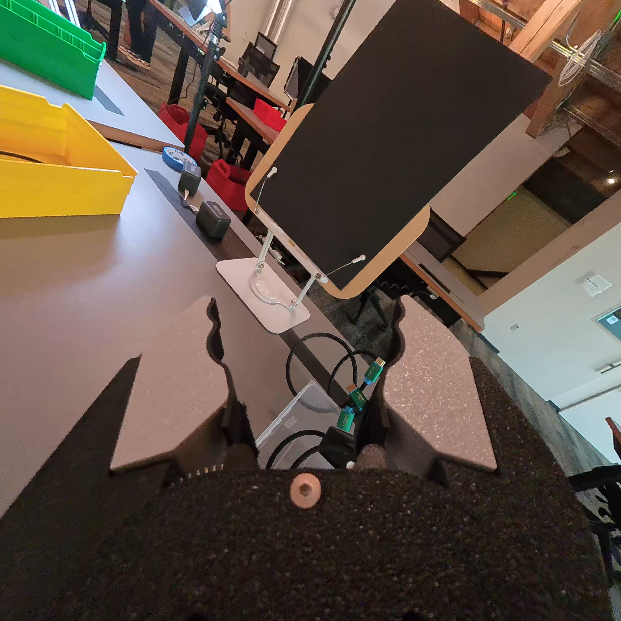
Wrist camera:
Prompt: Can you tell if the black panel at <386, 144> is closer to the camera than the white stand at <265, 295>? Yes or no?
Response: yes

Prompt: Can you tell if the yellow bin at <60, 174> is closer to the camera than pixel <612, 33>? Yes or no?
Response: yes

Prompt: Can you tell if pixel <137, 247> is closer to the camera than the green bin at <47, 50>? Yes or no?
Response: yes

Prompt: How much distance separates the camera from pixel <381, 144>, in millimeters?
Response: 457 mm

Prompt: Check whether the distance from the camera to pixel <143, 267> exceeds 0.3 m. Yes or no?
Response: yes

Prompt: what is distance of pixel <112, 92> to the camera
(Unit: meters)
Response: 0.811 m

